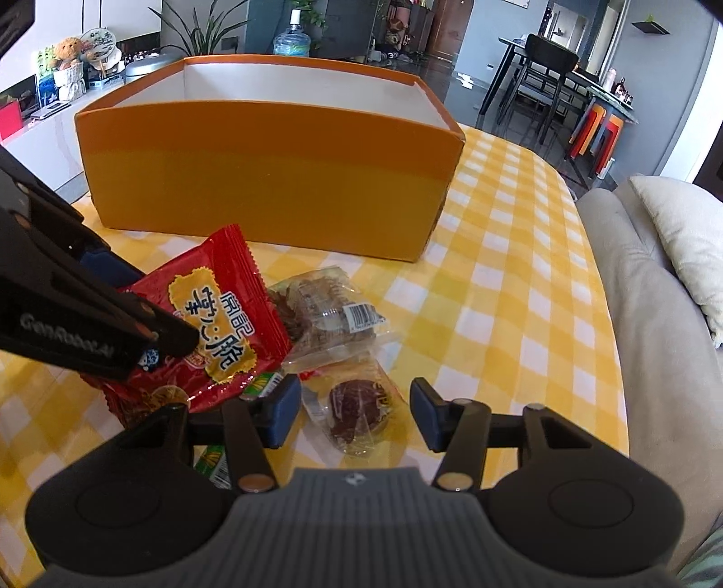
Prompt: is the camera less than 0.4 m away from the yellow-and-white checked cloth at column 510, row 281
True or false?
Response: true

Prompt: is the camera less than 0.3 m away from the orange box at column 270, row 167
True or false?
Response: true

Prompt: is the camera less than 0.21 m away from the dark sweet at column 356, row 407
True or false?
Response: true

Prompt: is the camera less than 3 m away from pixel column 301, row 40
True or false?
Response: true

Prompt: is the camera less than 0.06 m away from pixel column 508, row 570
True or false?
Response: true

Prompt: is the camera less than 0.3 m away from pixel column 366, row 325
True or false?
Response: true

